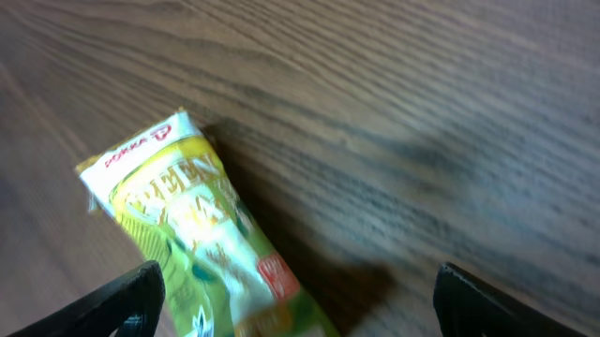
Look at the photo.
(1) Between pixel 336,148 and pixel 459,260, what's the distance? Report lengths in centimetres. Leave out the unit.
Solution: 7.1
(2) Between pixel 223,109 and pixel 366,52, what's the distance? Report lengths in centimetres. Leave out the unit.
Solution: 8.3
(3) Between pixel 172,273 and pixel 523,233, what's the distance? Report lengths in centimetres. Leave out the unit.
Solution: 13.9
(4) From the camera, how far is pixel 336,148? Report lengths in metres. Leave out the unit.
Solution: 0.146
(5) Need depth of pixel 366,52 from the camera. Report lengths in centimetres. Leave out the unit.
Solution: 14.5
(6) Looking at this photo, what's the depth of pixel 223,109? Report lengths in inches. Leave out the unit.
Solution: 6.8
